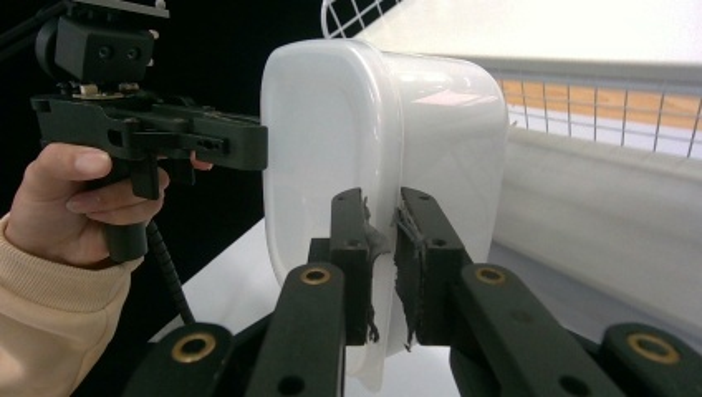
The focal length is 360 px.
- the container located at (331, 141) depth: 145 mm
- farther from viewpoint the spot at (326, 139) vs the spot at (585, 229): the spot at (585, 229)
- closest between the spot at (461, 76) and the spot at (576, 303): the spot at (461, 76)
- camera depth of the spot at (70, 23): 190 mm
